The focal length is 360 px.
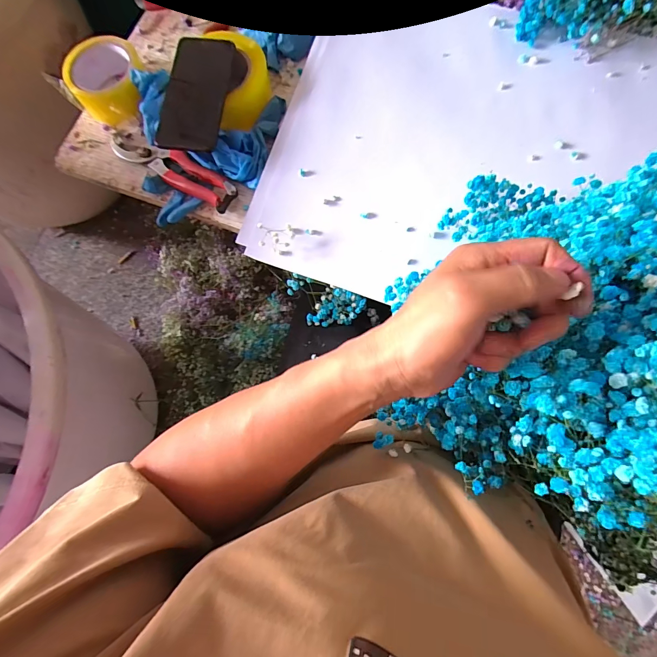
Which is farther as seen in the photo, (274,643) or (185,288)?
(185,288)

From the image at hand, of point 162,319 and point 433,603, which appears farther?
point 162,319

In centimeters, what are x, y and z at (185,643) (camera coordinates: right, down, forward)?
(-5.9, 12.9, 14.9)

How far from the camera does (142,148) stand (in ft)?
1.618

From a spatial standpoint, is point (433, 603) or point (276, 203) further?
point (276, 203)

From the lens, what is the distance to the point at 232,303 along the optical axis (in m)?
1.063

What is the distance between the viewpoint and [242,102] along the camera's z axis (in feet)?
1.590

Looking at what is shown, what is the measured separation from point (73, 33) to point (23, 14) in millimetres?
160

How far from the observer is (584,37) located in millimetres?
486

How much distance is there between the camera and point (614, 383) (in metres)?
0.228

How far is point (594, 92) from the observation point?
49.1 cm

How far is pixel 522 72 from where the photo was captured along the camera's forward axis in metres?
0.502

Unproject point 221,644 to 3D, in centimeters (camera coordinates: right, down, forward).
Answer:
(-4.5, 13.2, 15.2)

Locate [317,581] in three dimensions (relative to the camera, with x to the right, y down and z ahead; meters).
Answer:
(-0.005, 0.127, 0.183)

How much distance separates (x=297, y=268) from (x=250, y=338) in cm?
57.7

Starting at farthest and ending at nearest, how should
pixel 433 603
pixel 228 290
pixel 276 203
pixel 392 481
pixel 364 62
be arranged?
pixel 228 290 > pixel 364 62 > pixel 276 203 > pixel 392 481 > pixel 433 603

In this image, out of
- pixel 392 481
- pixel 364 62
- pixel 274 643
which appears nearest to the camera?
pixel 274 643

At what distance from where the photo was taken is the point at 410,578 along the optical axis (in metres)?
0.203

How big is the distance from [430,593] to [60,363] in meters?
0.516

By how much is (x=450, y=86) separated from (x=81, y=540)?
0.620 m

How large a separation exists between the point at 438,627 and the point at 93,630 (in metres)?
0.161

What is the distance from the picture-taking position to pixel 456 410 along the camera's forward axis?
31.5 centimetres

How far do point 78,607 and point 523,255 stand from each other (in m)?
0.283
